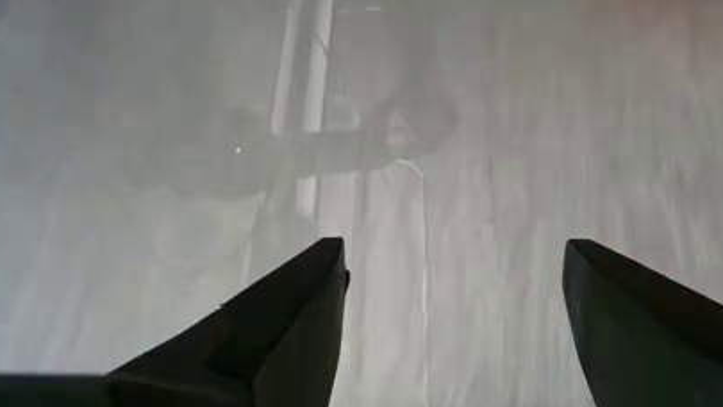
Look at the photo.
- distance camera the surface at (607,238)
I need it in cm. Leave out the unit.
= 20.5
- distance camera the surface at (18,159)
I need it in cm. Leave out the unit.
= 26.5
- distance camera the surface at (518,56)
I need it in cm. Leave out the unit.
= 24.7
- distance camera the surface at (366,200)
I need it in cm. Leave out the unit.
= 22.7
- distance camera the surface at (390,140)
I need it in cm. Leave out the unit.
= 23.8
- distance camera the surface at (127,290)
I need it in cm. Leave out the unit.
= 22.7
